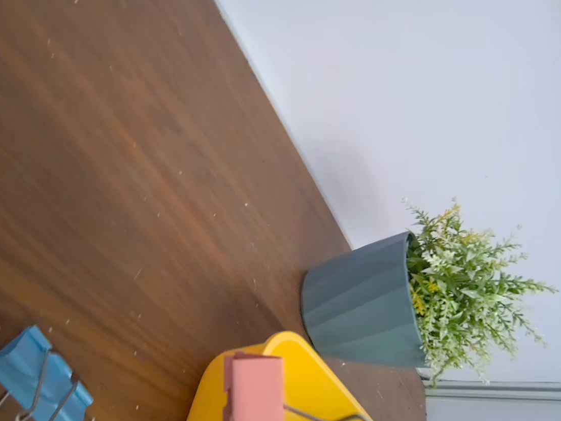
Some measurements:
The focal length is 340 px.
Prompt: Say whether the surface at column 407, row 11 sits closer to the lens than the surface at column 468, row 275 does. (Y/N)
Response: N

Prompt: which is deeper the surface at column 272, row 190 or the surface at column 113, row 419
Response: surface at column 272, row 190

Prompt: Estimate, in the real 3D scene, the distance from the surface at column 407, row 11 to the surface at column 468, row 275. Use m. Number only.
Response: 0.27

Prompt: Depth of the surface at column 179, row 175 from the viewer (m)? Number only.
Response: 0.28

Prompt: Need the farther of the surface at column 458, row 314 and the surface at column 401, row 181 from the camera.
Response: surface at column 401, row 181

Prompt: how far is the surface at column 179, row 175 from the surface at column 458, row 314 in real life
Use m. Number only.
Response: 0.28

